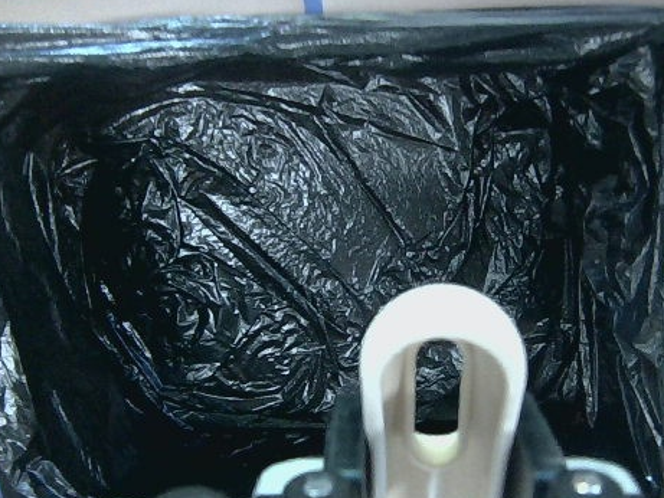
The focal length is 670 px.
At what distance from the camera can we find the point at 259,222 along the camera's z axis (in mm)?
379

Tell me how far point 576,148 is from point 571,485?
26.0 centimetres

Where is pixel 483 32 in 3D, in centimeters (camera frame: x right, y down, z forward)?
(6.7, -9.5, 29.4)

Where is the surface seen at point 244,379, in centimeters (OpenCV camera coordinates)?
(-5.3, 7.9, 40.6)

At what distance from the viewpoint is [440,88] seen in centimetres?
34.3

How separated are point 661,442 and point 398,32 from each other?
0.24 metres

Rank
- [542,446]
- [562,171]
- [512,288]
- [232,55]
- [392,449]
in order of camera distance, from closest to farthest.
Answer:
[542,446] → [392,449] → [232,55] → [562,171] → [512,288]

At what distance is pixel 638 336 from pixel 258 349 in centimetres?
21.4

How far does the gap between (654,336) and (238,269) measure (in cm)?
22.7

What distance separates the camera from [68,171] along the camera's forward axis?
37.1 cm

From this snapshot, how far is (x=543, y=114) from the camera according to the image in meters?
0.33

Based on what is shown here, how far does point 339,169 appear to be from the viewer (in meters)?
0.37

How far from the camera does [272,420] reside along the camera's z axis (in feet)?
1.33

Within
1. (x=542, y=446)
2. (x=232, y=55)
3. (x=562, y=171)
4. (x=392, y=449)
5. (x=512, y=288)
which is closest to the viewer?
(x=542, y=446)

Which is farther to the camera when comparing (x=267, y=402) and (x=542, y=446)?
(x=267, y=402)

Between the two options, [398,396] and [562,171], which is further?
[562,171]

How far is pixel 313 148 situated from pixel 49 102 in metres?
0.13

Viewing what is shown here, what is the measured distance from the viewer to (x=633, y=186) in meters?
0.31

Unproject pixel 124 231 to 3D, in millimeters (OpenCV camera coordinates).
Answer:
(-116, -10, 385)

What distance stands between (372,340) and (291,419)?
0.29m

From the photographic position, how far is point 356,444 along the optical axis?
5.01 inches

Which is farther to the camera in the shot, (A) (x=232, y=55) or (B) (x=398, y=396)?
(A) (x=232, y=55)

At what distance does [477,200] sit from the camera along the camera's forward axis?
1.183 feet
